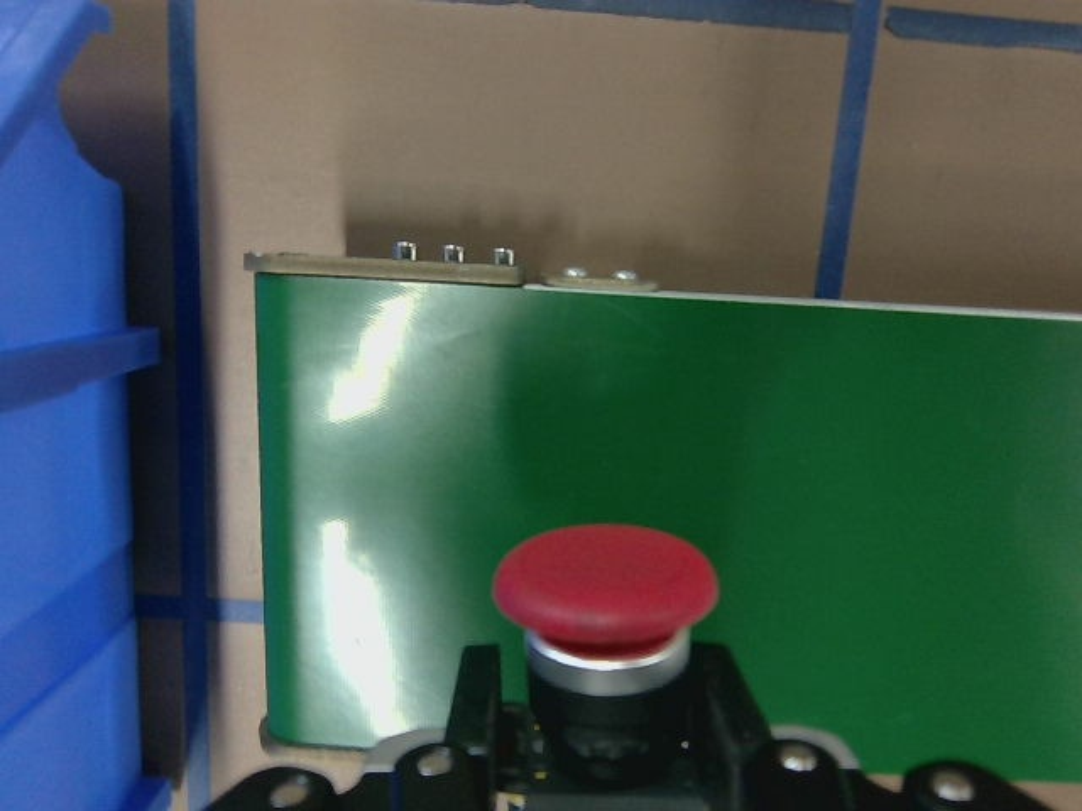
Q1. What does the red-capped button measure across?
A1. 4.2 cm.

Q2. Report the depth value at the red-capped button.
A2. 14.1 cm.

